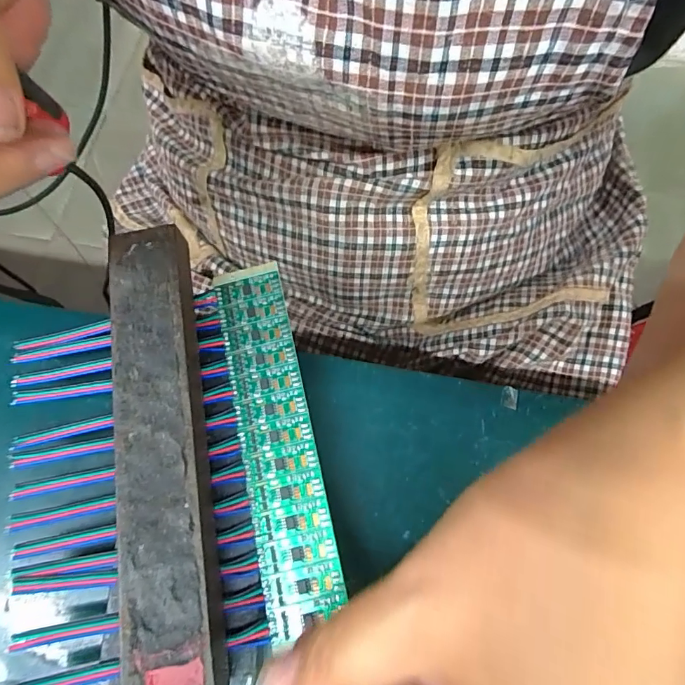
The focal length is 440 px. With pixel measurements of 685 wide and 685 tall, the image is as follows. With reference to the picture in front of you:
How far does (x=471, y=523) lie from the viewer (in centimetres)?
10.6

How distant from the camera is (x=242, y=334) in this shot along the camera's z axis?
0.21 meters

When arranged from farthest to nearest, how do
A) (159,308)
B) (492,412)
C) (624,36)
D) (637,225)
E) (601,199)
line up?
(601,199) > (637,225) > (492,412) > (159,308) > (624,36)

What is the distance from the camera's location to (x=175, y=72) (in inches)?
10.81

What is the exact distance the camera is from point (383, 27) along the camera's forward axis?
0.15 metres

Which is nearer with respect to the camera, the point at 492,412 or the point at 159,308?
the point at 159,308

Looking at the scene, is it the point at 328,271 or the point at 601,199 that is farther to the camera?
the point at 601,199

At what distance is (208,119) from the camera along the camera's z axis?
0.27m

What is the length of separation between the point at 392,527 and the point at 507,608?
113 mm

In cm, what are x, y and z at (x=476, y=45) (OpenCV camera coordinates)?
(4.5, -10.0, 14.9)

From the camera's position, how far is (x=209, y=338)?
20.9 cm

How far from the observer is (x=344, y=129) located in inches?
8.13

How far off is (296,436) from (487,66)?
15.9 centimetres

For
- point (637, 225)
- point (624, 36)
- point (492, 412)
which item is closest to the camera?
point (624, 36)

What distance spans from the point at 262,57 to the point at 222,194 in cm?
12.2

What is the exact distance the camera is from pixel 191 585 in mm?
158

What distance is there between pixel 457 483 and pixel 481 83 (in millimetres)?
165

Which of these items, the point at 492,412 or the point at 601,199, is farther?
the point at 601,199

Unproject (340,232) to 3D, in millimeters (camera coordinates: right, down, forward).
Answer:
(-1, -67, 268)

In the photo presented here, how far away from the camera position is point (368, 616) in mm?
110

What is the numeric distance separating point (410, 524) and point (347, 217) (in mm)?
172

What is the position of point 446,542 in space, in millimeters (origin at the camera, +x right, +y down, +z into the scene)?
(25, 49, 108)

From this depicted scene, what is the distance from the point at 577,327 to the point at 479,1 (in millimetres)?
216
